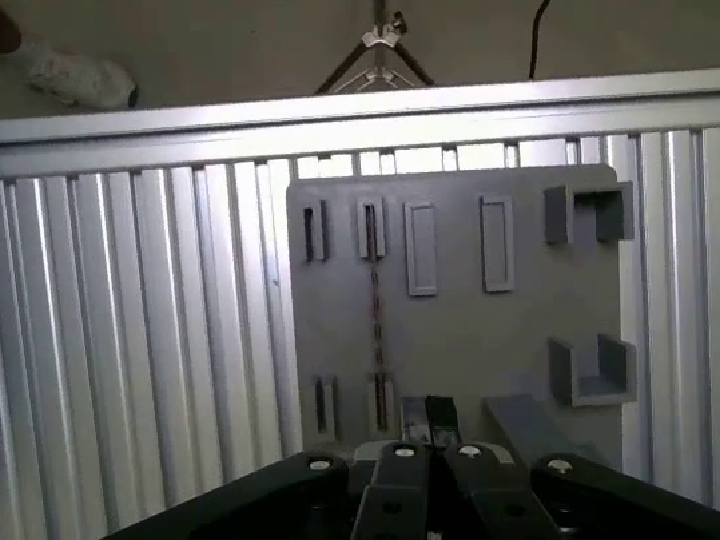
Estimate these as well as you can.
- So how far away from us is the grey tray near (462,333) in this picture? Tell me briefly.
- Relative to the camera, the grey tray near (462,333) sits at a depth of 33 centimetres.
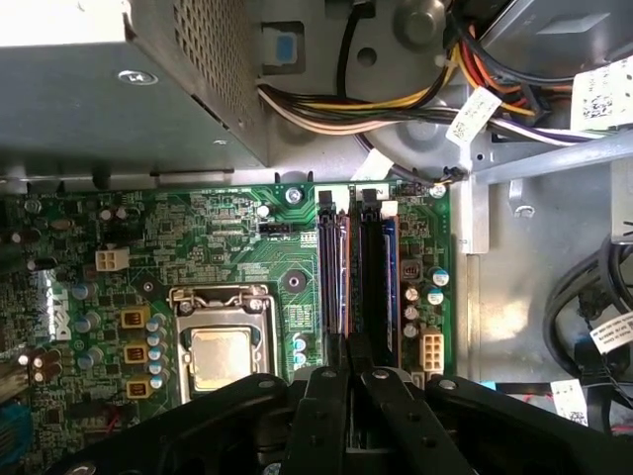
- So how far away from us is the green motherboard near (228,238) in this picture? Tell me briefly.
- Relative to the camera, the green motherboard near (228,238) sits at a depth of 20 centimetres.
